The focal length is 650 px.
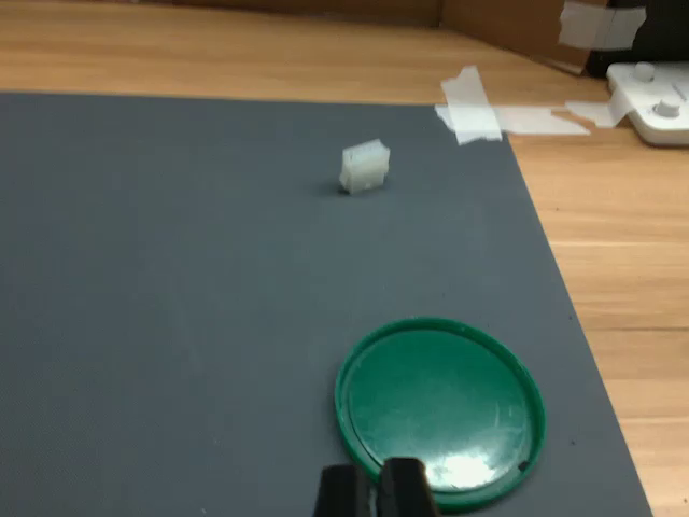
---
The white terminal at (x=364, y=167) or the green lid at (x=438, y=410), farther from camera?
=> white terminal
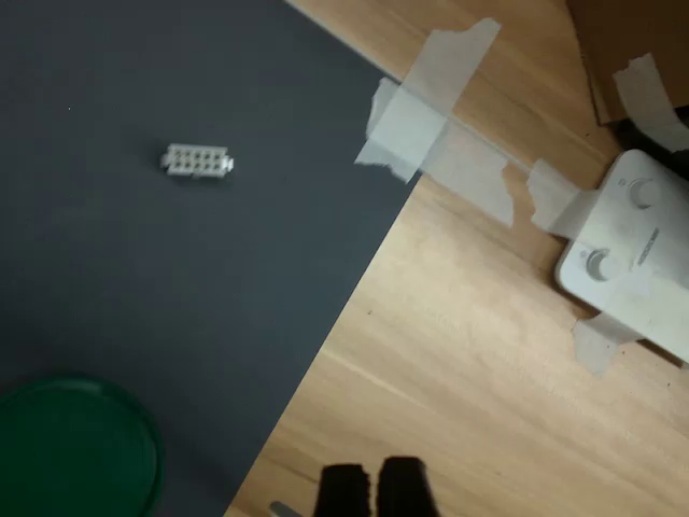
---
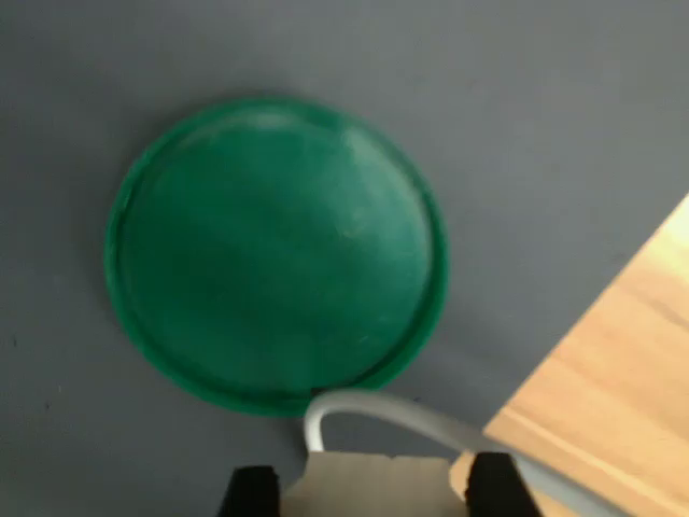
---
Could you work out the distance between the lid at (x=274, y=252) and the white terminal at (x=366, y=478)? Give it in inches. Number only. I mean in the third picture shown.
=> 3.2
